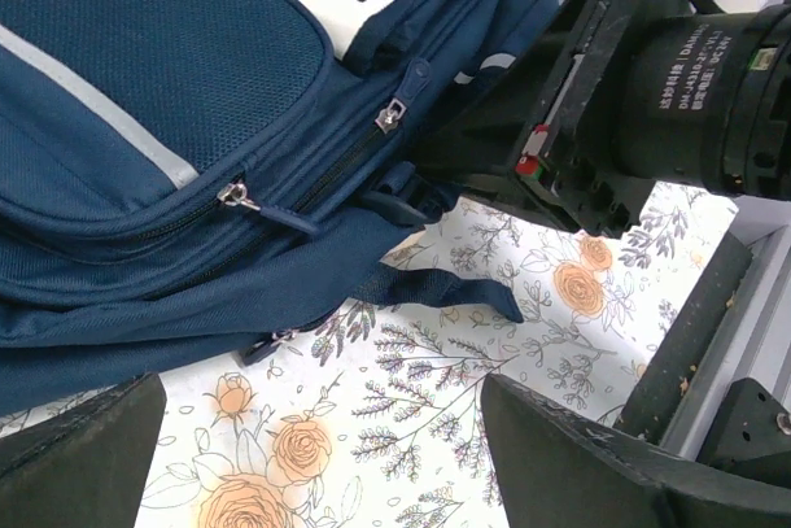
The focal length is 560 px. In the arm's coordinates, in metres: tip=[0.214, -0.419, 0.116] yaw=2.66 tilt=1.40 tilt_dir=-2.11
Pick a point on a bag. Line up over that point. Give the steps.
Bag: pixel (96, 188)
Spot straight below the gripper: (231, 476)
Error right in the picture ≈ -0.070 m
Error up in the picture ≈ 0.073 m
Picture right, in the arm's axes = (cos(yaw), sin(yaw)) = (cos(2.66), sin(2.66)) = (-0.886, 0.463)
Picture up, in the arm's axes = (-sin(yaw), cos(yaw)) = (-0.463, -0.886)
Move = error right × picture right + error up × picture up = -0.070 × (-0.886, 0.463) + 0.073 × (-0.463, -0.886) = (0.028, -0.097) m
New position = tip + move = (0.214, -0.419) + (0.028, -0.097) = (0.242, -0.516) m
Distance to move = √(0.028² + (-0.097)²) = 0.101 m
Already lined up (within 0.02 m)? 0.101 ≥ 0.02, so no
